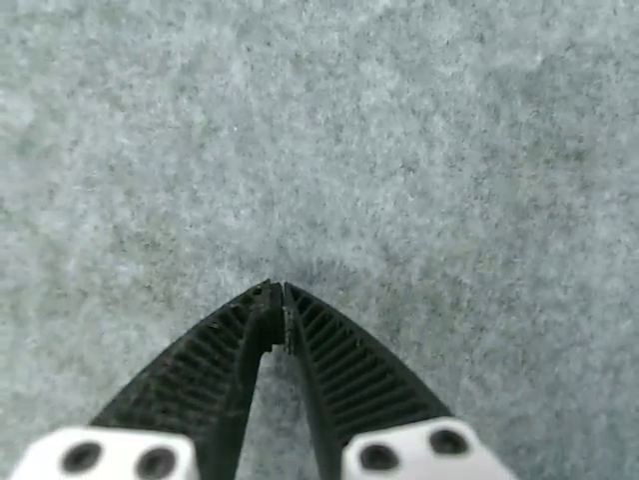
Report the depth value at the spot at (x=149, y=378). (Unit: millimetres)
roughly 92 millimetres

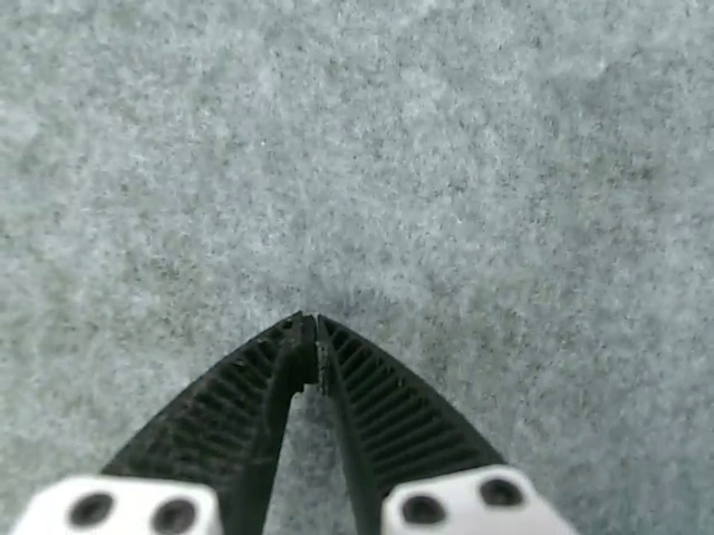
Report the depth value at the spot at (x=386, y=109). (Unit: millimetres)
roughly 142 millimetres

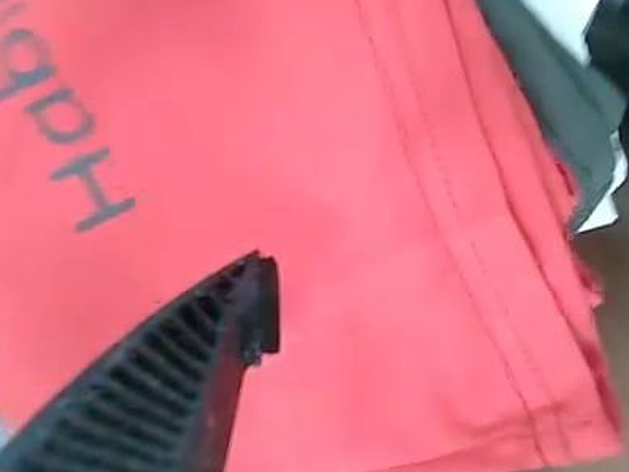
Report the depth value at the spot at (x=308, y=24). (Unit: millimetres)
roughly 187 millimetres

